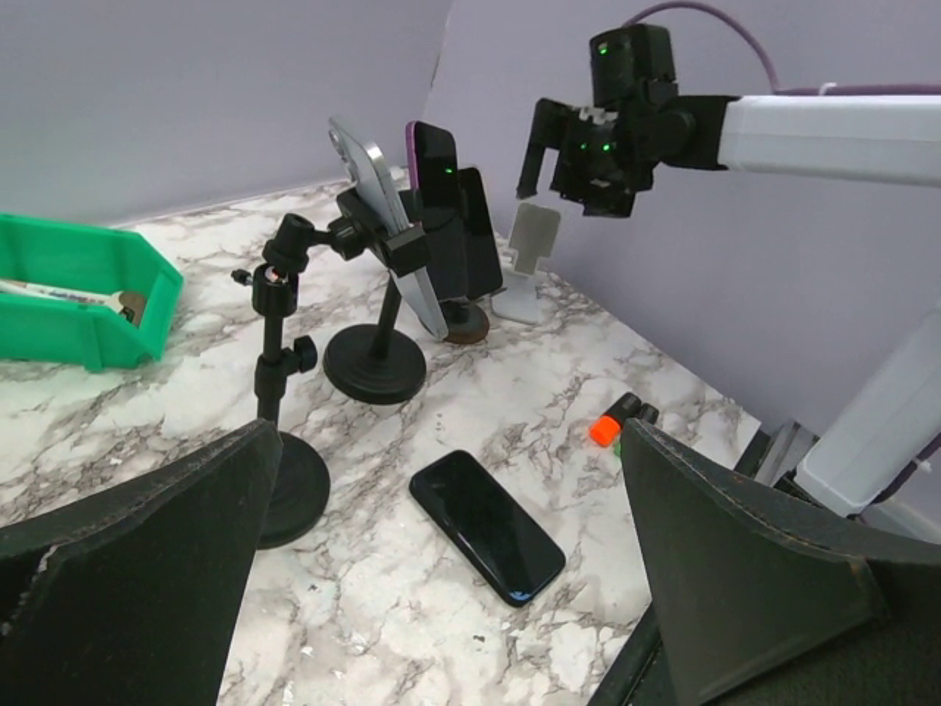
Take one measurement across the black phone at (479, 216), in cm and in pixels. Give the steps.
True size ≈ 14.4 cm
Edges: (476, 170), (486, 295)
Size in the image = √((486 − 476)² + (295 − 170)²) = 125 px
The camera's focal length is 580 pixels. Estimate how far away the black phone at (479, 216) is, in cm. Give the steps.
Depth = focal length × true size / size in the image = 580 × 14.4 / 125 = 66.8 cm
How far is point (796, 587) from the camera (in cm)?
6.9
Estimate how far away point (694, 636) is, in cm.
10.2
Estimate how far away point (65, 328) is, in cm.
48.7
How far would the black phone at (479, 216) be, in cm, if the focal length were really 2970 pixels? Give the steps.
Depth = focal length × true size / size in the image = 2970 × 14.4 / 125 = 342.1 cm
